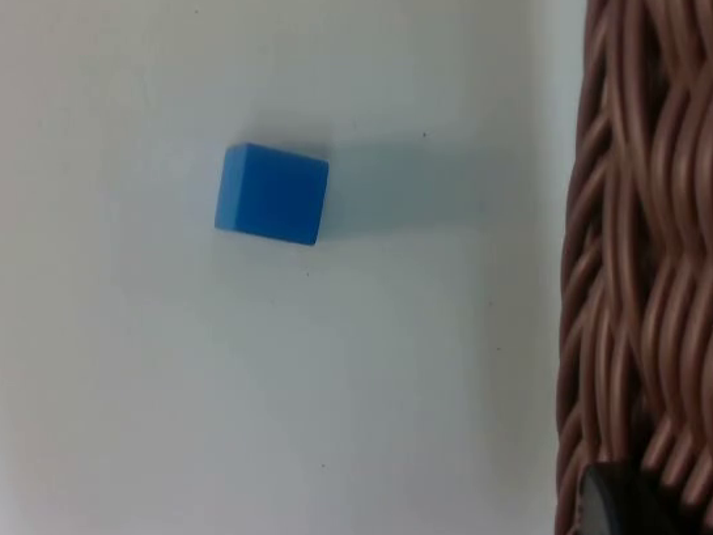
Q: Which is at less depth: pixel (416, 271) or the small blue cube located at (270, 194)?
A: The small blue cube located at (270, 194), it seems.
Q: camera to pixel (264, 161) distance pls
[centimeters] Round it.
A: It's 26cm away.
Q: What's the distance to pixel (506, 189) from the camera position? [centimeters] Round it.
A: That's 33cm.
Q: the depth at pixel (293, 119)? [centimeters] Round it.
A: Estimated at 30cm.
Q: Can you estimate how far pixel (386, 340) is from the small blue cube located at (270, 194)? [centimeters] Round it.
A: Roughly 8cm.
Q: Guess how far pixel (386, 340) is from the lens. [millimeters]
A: Roughly 314mm from the viewpoint.
